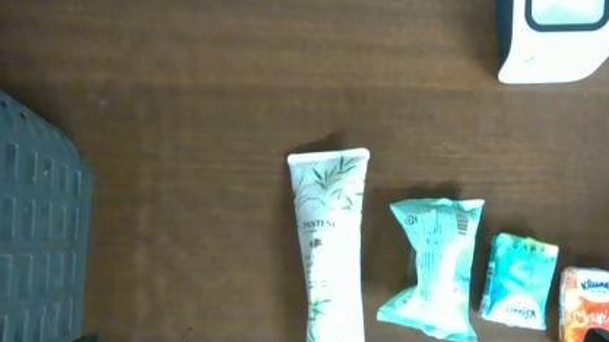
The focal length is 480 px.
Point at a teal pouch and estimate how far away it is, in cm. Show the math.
Location: (428, 307)
Endpoints: (426, 333), (433, 199)
Size in the image = √((433 - 426)² + (333 - 199)²) = 134 px
Real size ≈ 11.2 cm
Depth = focal length × real size / size in the image = 480 × 11.2 / 134 = 40.1 cm
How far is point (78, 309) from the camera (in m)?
0.41
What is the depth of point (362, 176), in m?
0.41
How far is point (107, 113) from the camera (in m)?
0.45
